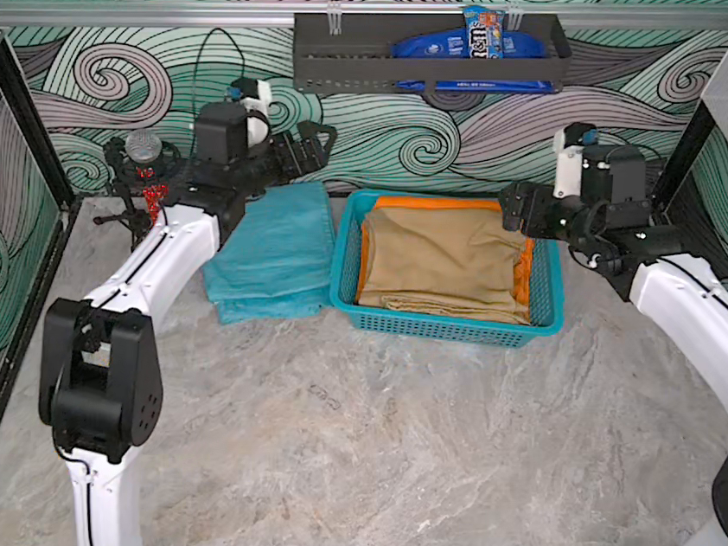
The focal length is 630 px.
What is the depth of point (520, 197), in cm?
79.4
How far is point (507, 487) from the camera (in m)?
0.874
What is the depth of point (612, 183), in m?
0.654
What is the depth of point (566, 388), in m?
0.971
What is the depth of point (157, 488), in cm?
87.3
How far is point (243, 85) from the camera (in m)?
0.822
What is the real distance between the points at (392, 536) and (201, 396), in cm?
34.7
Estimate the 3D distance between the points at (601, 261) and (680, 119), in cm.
66.5
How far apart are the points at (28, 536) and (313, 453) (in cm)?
39.1
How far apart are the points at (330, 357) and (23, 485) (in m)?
0.473
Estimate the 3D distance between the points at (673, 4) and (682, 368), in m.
0.566
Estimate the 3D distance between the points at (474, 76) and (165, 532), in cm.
76.1
